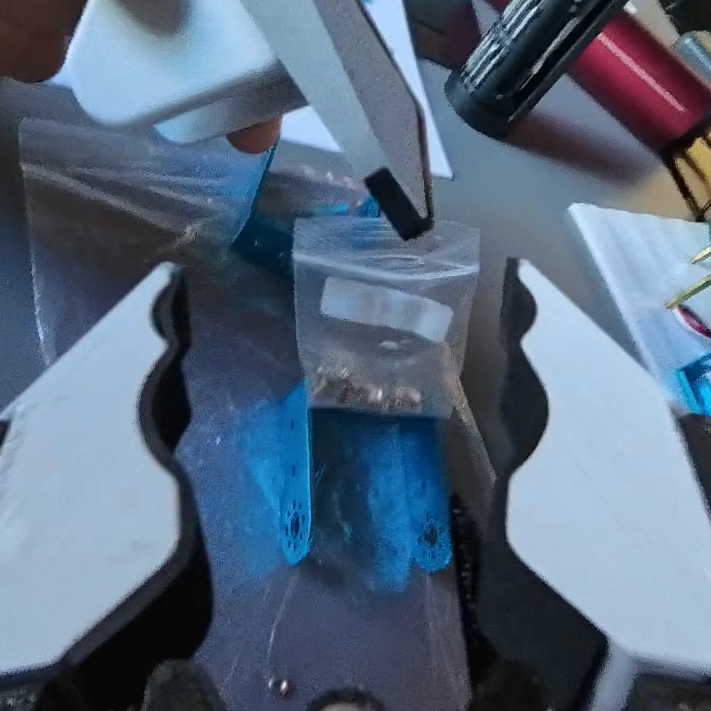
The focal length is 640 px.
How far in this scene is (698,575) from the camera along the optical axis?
7.0 cm

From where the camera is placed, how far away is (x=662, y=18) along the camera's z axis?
71.1 cm

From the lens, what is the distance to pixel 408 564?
0.241 m

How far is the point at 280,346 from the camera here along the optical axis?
0.854 ft

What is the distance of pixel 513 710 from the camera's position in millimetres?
58

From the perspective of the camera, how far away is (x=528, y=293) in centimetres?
11.9

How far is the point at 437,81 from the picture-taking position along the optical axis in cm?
41.8

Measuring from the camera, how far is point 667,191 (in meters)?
0.501
